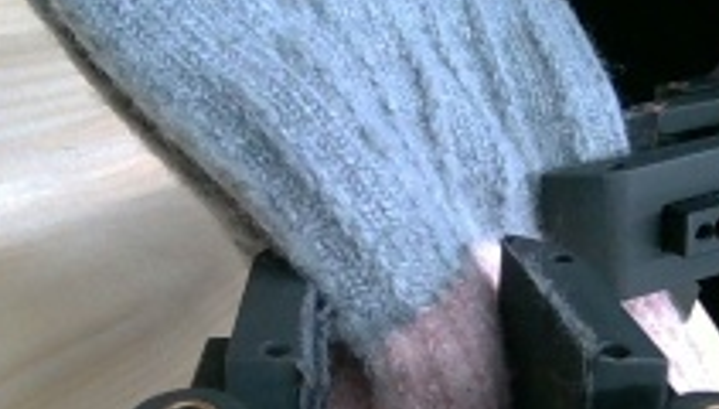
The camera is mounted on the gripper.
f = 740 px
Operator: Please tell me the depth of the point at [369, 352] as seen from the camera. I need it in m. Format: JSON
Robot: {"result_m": 0.085}
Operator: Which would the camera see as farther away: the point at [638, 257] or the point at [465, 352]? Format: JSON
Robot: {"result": "point at [638, 257]"}
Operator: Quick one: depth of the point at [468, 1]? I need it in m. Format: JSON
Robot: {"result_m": 0.130}
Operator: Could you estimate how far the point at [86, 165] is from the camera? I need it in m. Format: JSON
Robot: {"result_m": 0.221}
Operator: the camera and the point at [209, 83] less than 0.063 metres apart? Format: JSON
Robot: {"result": false}
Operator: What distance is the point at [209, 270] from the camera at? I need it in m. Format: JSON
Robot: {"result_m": 0.231}
